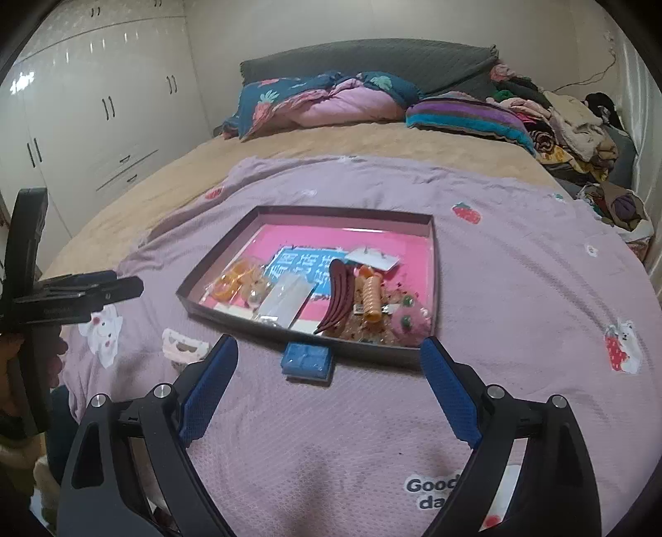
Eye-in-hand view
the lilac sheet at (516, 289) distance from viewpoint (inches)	10.2
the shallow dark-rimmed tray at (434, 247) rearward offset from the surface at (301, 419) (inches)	4.1
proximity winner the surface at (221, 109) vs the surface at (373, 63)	surface at (373, 63)
